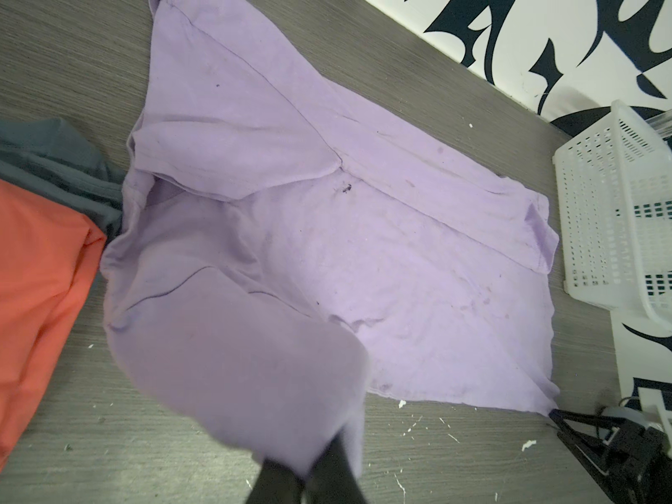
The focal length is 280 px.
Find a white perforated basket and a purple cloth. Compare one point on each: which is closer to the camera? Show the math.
White perforated basket: at (626, 228), depth ≈ 42.1 cm
Purple cloth: at (323, 232), depth ≈ 32.4 cm
Depths: 32.4 < 42.1
Closer: purple cloth
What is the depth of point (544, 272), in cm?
48.6
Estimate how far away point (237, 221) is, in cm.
27.5
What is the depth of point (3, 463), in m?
0.161
